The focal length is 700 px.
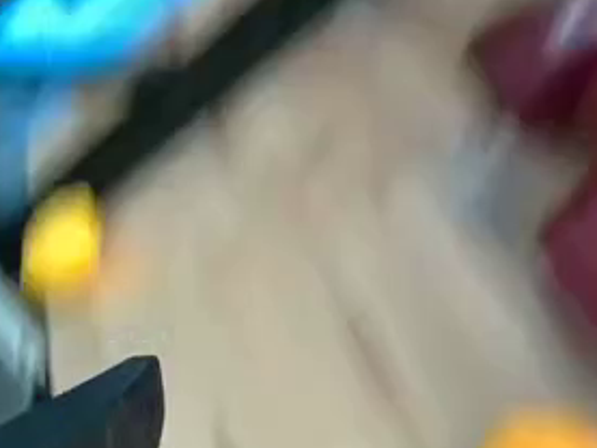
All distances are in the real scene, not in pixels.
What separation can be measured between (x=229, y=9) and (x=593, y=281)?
431 millimetres

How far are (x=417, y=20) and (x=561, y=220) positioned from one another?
9.82 inches

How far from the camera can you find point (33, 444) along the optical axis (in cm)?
7.6

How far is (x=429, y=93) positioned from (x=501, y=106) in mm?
98

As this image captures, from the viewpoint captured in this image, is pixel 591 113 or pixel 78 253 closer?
pixel 591 113

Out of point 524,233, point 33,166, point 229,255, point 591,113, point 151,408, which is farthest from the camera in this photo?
point 33,166

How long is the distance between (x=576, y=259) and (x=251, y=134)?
1.010 feet

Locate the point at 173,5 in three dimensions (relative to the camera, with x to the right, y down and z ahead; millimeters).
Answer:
(-114, -203, 680)

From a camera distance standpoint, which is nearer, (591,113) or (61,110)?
(591,113)

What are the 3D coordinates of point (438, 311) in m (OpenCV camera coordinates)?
(0.072, 0.045, 0.351)

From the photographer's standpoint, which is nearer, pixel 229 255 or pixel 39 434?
pixel 39 434

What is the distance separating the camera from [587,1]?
31.3 cm

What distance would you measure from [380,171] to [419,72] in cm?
7.3

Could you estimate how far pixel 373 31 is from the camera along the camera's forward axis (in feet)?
1.62

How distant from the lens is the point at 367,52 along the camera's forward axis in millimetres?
485

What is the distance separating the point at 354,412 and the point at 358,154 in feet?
0.55

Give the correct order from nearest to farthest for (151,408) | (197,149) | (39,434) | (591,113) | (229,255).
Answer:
(39,434)
(151,408)
(591,113)
(229,255)
(197,149)

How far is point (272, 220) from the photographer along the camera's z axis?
459mm

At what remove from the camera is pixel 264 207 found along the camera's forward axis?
471 millimetres

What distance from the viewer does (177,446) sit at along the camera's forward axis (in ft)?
1.35

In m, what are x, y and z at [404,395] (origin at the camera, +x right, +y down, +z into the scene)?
(0.053, 0.085, 0.339)

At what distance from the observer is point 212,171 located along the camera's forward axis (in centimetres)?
52.6

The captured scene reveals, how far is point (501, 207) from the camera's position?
358 millimetres
